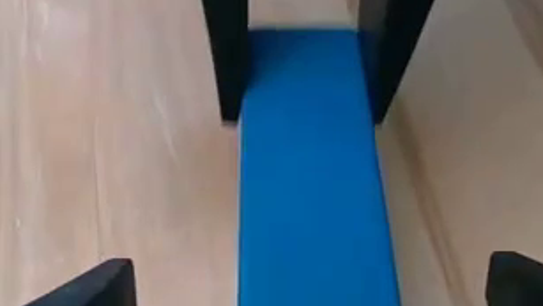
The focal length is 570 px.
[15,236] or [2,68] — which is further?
[2,68]

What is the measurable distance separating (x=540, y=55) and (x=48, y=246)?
15.8 centimetres

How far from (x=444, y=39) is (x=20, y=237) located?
0.480 feet

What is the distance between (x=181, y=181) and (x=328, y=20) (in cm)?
7.4

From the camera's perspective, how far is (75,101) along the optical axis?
0.20 metres

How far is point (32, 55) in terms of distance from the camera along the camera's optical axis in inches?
8.44

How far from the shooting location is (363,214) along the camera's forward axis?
0.362ft

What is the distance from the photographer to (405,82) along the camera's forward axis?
0.585ft

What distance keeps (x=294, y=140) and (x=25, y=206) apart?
0.338 ft

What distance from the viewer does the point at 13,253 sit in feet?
0.56

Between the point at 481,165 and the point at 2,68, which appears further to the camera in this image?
the point at 2,68

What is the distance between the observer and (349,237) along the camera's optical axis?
107mm

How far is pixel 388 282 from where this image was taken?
10.2 centimetres

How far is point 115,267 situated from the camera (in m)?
0.10

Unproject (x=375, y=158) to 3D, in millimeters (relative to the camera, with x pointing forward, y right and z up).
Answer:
(120, 22, -1)

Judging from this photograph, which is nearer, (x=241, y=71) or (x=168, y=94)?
(x=241, y=71)

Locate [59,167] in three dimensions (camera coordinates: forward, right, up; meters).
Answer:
(0.185, -0.070, -0.005)

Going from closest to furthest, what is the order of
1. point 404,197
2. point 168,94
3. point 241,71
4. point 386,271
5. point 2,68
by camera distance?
point 386,271 < point 241,71 < point 404,197 < point 168,94 < point 2,68

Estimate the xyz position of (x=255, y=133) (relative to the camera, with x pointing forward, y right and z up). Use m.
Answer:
(0.124, -0.004, 0.004)

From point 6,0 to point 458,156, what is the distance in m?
0.19

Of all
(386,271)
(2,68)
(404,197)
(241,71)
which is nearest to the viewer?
(386,271)

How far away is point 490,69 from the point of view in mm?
175
